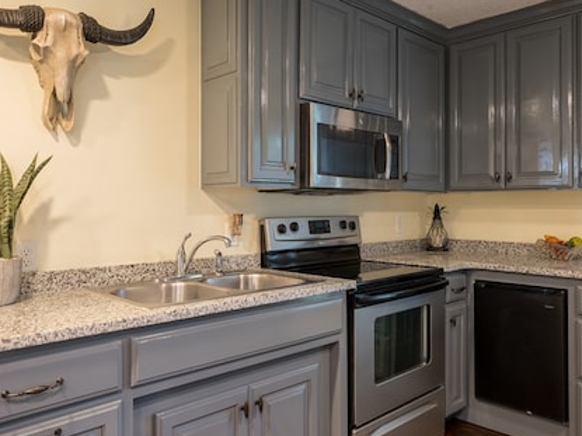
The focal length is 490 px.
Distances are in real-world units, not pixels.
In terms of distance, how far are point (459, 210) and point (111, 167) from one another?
2478 millimetres

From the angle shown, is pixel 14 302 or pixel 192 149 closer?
pixel 14 302

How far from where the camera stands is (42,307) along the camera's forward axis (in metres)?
1.58

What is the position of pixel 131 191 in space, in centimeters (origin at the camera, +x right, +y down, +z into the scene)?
(-68, -12, 210)

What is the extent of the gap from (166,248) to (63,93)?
2.56ft

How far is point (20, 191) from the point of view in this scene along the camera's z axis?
165 cm

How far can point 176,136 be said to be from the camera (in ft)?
7.34

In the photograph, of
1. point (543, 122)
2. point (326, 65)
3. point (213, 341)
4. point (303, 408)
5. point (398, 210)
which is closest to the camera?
point (213, 341)

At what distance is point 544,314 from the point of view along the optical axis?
2.53 meters

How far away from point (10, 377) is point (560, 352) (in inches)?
94.8

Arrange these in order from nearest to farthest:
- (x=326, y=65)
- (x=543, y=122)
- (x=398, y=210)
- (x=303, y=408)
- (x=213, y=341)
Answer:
(x=213, y=341) < (x=303, y=408) < (x=326, y=65) < (x=543, y=122) < (x=398, y=210)

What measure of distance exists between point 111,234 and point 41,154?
1.36 ft

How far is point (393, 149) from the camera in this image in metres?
2.74

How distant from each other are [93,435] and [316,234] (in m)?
1.62

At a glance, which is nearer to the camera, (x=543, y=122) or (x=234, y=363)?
(x=234, y=363)

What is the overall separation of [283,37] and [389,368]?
5.24 feet

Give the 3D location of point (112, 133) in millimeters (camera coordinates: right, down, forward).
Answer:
(-742, -351, 2040)

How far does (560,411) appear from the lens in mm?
2508

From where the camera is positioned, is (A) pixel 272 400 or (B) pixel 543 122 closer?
(A) pixel 272 400

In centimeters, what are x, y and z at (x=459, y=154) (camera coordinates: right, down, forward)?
(110, -41, 322)

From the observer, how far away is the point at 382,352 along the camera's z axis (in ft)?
7.46

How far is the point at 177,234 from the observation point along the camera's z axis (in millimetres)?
2257

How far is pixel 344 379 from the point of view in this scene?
2.10 meters
